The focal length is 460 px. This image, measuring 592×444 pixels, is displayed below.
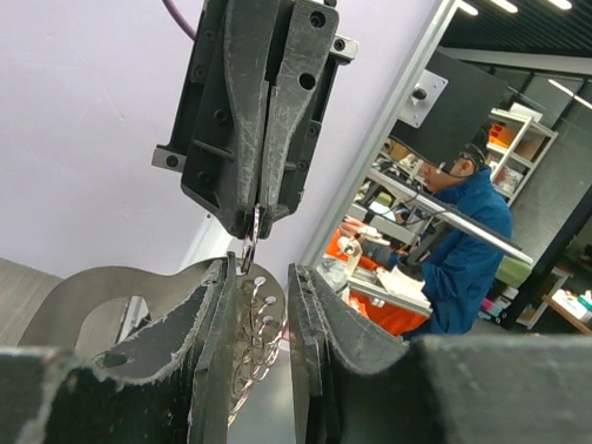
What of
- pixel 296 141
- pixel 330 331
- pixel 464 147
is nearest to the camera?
pixel 330 331

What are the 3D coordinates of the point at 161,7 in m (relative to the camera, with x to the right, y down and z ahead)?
(-0.214, -0.342, 0.717)

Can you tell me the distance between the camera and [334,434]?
0.062m

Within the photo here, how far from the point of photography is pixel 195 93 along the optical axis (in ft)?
0.725

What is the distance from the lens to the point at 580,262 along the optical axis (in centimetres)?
428.0

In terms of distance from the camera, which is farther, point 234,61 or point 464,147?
point 464,147

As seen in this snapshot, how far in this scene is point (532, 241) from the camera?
14.946 ft

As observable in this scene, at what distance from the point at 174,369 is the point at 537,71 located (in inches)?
225.24

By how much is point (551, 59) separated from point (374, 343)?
557.6 centimetres

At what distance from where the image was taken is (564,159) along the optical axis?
455.9 cm

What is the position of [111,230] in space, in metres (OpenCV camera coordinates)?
(-0.345, 0.016, 0.843)

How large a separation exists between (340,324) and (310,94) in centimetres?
12.8

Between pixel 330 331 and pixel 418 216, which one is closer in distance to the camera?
pixel 330 331

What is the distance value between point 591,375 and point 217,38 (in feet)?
0.674

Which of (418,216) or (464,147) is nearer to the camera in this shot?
(464,147)

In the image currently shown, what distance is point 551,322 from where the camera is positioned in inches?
166.03

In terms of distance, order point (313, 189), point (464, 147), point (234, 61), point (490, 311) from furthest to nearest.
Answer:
point (490, 311) > point (464, 147) > point (313, 189) > point (234, 61)

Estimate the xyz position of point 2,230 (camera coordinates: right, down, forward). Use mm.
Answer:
(-527, 16, 800)

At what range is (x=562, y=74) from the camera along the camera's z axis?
4.664m

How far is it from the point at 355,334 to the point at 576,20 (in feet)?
16.144

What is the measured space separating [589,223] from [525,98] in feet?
5.314

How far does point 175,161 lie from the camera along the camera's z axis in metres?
0.227

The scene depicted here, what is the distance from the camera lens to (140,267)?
0.883 meters
